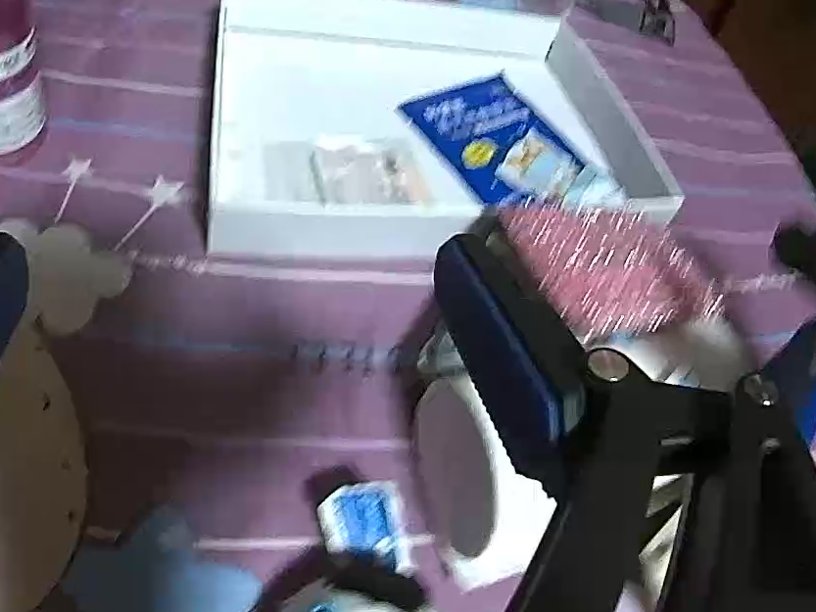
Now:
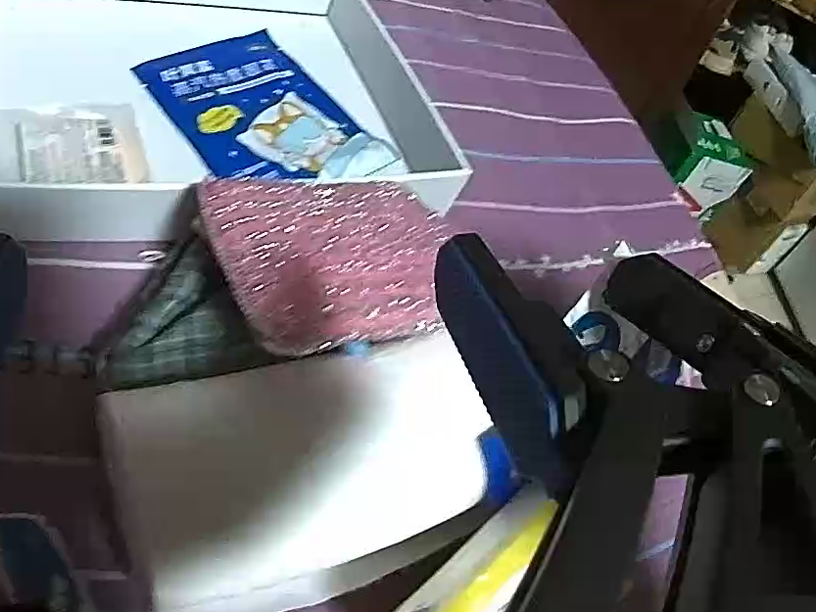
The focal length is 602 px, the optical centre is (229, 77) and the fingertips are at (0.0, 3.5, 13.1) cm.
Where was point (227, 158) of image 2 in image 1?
[490, 188]
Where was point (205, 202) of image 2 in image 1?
[508, 226]
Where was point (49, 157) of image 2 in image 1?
[347, 186]
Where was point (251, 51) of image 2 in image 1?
[494, 92]
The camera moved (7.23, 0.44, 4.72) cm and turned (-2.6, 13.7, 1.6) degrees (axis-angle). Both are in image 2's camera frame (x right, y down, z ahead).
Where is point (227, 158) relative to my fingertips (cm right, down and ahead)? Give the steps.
Same point in image 1: (490, 188)
Lens distortion: too large to triangulate
Depth by eye ~ 29.7 cm
Right of the camera = (x - centre x) * depth / focal length = (227 - 229) * 29.7 / 602 = -0.1 cm
Down from the camera = (y - centre y) * depth / focal length = (158 - 77) * 29.7 / 602 = 4.0 cm
Offset = (right, down, depth) - fingertips = (-0.1, 4.0, 29.7) - (0.0, 3.5, 13.1) = (-0.1, 0.5, 16.6) cm
Would closing now pinch that exact spot? no
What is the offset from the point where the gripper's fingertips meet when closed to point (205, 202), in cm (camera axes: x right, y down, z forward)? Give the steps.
Same point in image 1: (508, 226)
Lens distortion: too large to triangulate
Depth by eye ~ 20.9 cm
Right of the camera = (x - centre x) * depth / focal length = (205 - 229) * 20.9 / 602 = -0.8 cm
Down from the camera = (y - centre y) * depth / focal length = (202 - 77) * 20.9 / 602 = 4.3 cm
Offset = (right, down, depth) - fingertips = (-0.8, 4.3, 20.9) - (0.0, 3.5, 13.1) = (-0.8, 0.8, 7.8) cm
Would closing now pinch that exact spot? no
